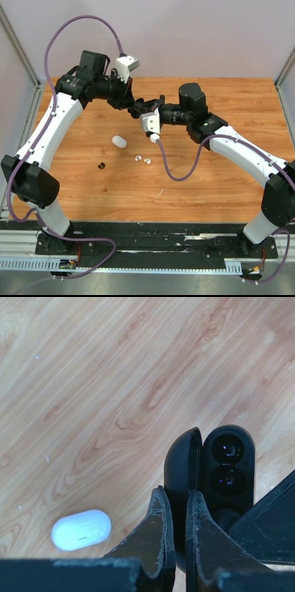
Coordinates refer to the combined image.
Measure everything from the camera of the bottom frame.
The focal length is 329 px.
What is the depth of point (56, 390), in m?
0.40
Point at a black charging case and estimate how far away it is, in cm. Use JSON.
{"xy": [213, 466], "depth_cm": 14.4}
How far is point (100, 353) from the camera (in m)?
0.42
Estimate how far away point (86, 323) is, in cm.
41.6
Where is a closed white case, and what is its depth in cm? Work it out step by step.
Pixel: (79, 530)
Edges: (52, 538), (111, 521)
Span in the image = √((111 - 52)² + (538 - 521)²) = 61 px
True span ≈ 6.8 cm
Distance from the camera = focal length · true span / span in the image = 329 · 6.8 / 61 = 36.7 cm
